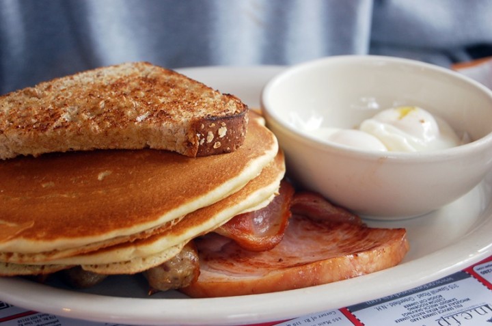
The camera sees the slice of ham near (x=296, y=258) at a depth of 32.6 cm.
In this image, the depth of the crispy bacon near (x=261, y=223) is roughly 33.8 cm.
The pancake near (x=188, y=223) has a depth from the camera of 29.9 cm.
Measured from the camera, the farther of the point at (x=289, y=157) and the point at (x=218, y=216) is the point at (x=289, y=157).
The distance from the camera to the point at (x=337, y=276) is 30.9 cm.
The distance of the pancake near (x=188, y=223) from the crispy bacon near (x=261, y=223) is about 4.9 cm.
The point at (x=352, y=98) has a depth from the camera of 44.4 cm.
